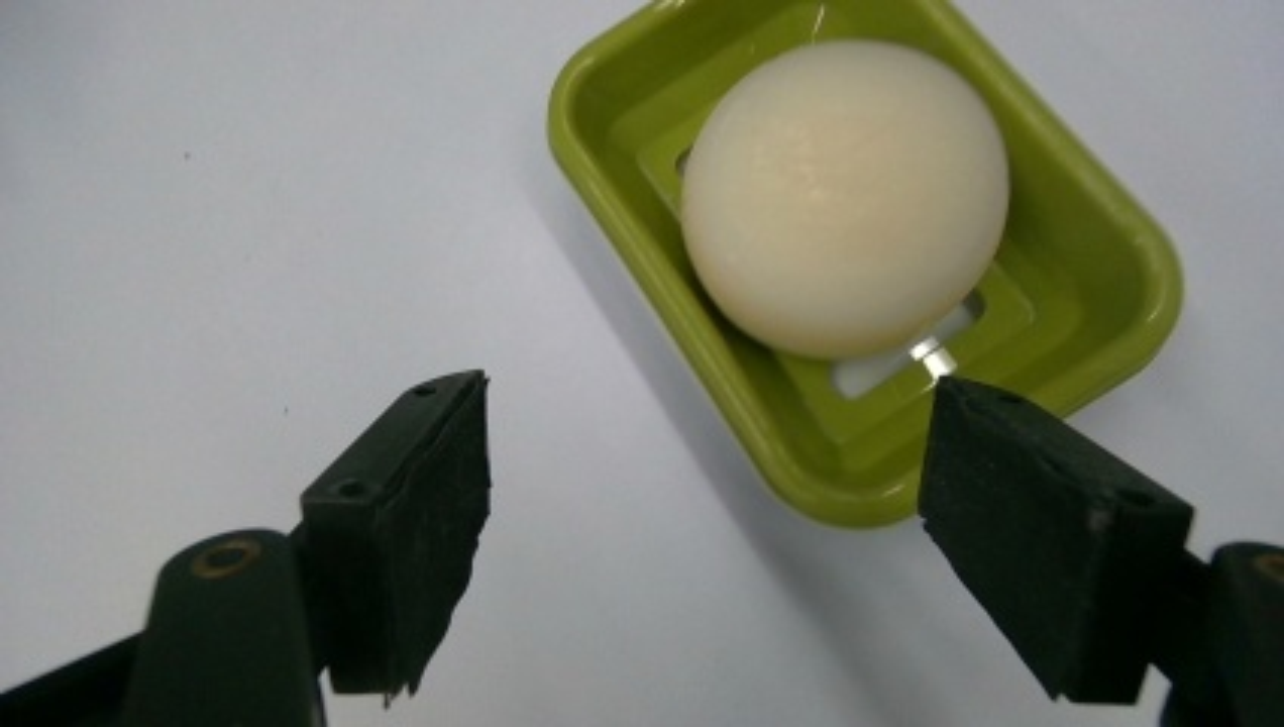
[request] How far should the jaws open to grab the egg?
[reply] 6.4 centimetres
[request] At what distance from the camera does the green tray appear?
[reply] 14.7 centimetres
[request] How far does the egg lie from the point of view of this shot?
[reply] 13.0 centimetres
[request] Estimate the distance that separates the egg seen at <843, 174> and the green tray seen at <1076, 298>.
[reply] 6.5 centimetres
